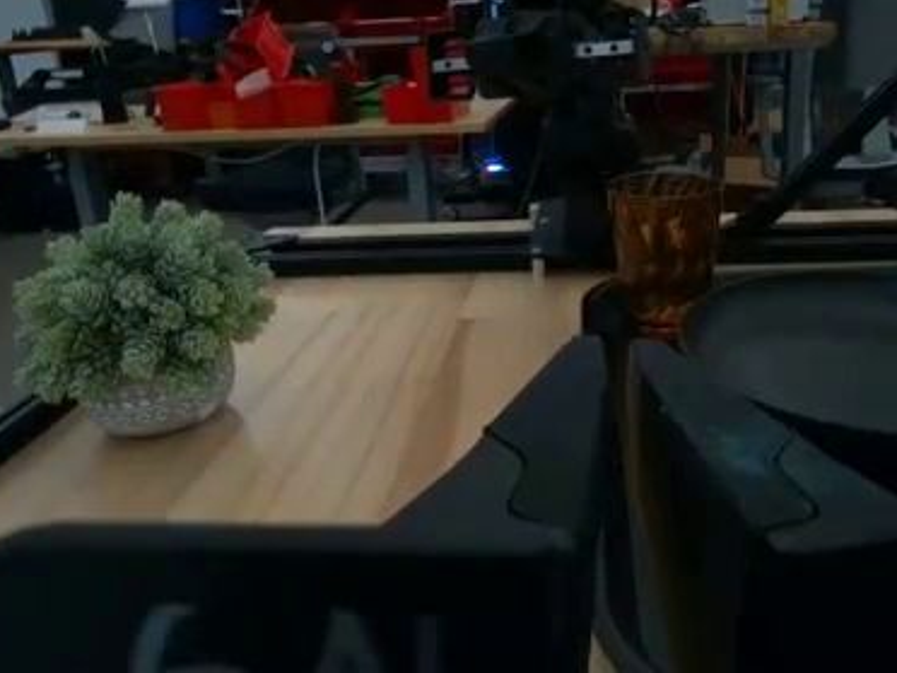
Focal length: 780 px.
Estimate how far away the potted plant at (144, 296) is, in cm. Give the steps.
Real size: about 13.1 cm
Edges: (85, 409), (187, 215)
Size in the image = sqrt((187 - 85)^2 + (409 - 215)^2) = 219 px
Distance = focal length * real size / size in the image = 780 * 13.1 / 219 = 46.7 cm
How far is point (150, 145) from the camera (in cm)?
230.0
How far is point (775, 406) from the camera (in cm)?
46.5
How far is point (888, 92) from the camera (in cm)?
70.5
